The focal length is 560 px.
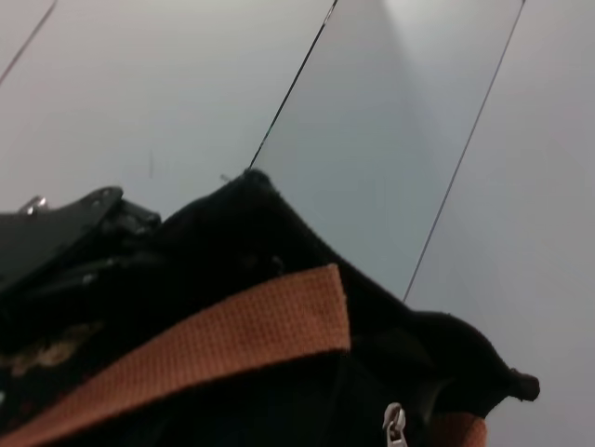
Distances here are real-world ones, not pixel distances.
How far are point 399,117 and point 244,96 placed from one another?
0.280 m

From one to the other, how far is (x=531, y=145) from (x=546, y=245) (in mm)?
145

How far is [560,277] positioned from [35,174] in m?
0.670

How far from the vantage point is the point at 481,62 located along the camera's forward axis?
2.767 ft

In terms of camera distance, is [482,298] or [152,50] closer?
[482,298]

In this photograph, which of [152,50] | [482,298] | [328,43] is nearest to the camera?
[482,298]

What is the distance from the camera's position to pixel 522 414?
59.7 cm

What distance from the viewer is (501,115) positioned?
0.781 m

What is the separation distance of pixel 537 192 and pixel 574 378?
0.229 meters

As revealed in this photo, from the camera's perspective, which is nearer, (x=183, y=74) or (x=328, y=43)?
(x=183, y=74)

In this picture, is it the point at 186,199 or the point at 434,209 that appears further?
the point at 186,199

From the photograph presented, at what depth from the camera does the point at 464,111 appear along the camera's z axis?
0.819 metres

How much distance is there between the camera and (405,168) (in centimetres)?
82.7

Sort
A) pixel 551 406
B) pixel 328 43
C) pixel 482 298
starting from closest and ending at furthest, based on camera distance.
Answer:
pixel 551 406, pixel 482 298, pixel 328 43

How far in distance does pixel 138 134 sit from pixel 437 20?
20.37 inches

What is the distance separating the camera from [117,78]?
82.1cm

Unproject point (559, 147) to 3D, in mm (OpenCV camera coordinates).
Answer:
(321, -97, 714)

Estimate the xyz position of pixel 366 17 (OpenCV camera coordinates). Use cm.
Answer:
(11.5, -38.0, 103.8)

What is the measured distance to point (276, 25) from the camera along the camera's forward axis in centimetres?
101.5

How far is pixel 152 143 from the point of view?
0.874 metres

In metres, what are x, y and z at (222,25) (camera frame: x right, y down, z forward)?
(-0.134, -0.328, 0.935)

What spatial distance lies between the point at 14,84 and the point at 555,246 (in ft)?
2.281

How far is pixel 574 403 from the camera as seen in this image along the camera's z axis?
1.901 feet
